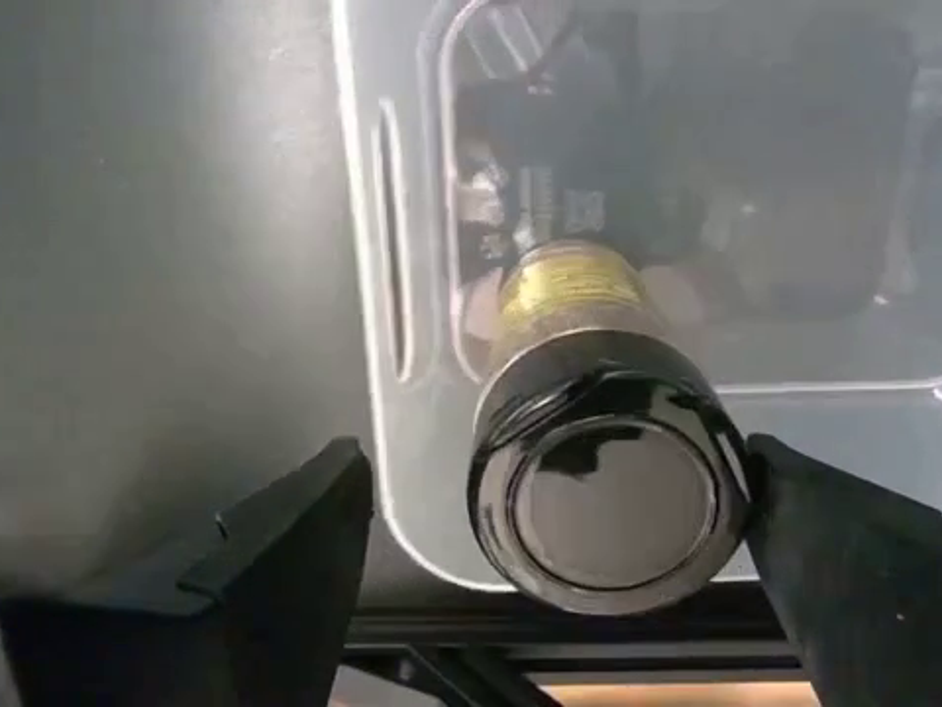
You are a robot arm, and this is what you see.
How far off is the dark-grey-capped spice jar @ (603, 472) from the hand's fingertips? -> That's about 1.6 cm.
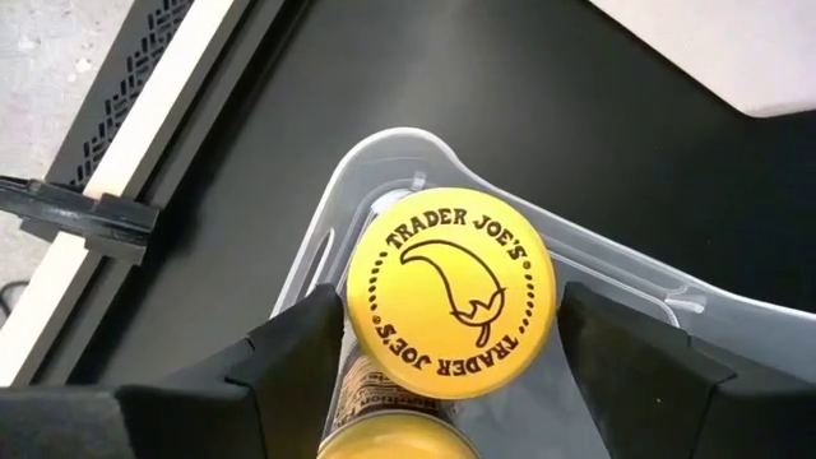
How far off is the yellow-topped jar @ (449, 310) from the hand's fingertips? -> That's about 1.7 cm.
